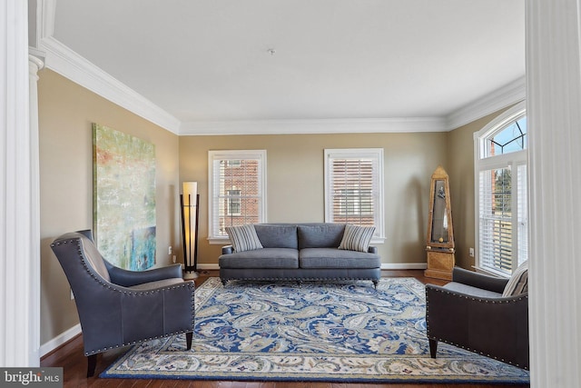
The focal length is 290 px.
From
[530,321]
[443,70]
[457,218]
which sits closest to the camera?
[530,321]

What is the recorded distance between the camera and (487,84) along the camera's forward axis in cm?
356

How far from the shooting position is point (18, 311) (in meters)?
0.65

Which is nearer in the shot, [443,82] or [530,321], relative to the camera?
[530,321]

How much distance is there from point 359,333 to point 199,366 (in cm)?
145

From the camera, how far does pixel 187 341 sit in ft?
8.04

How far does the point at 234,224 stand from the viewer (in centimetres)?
533

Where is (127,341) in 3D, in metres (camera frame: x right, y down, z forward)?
(-1.25, 1.12, 2.20)

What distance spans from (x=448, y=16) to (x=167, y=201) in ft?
14.7

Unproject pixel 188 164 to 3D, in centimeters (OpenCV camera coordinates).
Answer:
(-189, -54, 533)

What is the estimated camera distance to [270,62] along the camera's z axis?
288 centimetres

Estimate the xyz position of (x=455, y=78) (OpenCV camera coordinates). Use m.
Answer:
(1.93, -1.35, 3.37)

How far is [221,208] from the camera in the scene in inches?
211

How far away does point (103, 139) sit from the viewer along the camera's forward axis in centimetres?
316

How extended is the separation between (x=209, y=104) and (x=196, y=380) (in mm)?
3421

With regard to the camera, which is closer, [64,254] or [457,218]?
[64,254]

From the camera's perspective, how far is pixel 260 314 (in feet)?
10.4

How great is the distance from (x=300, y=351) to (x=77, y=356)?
6.16ft

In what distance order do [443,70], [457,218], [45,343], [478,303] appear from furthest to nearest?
1. [457,218]
2. [443,70]
3. [45,343]
4. [478,303]

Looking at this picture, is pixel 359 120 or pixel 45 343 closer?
pixel 45 343

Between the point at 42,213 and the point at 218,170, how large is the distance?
3.06m

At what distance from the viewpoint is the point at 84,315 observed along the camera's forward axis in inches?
83.4

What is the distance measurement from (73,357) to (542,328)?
315 centimetres
